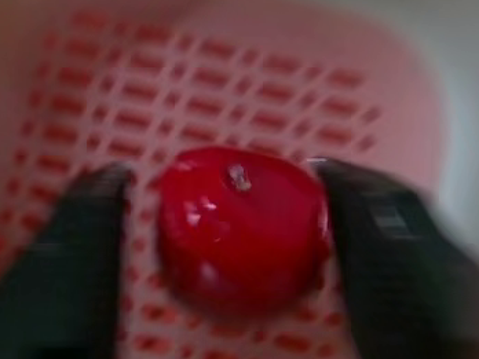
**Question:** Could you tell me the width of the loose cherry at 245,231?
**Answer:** 1.1 inches wide.

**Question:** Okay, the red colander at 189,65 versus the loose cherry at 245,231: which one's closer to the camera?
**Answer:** The loose cherry, by the look of it.

